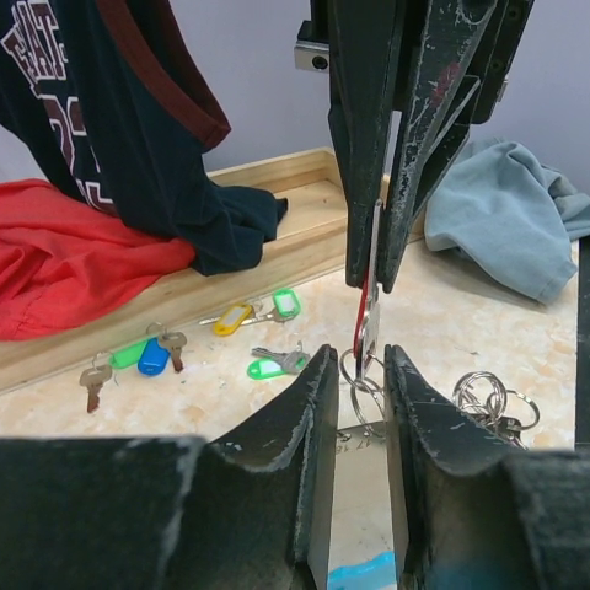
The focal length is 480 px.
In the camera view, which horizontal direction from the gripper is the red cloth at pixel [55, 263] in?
left
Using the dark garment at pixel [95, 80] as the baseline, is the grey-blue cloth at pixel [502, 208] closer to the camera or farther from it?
farther
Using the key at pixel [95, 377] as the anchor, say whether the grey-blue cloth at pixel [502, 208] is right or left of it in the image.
right
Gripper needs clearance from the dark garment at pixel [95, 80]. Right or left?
right
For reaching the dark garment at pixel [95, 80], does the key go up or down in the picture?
up
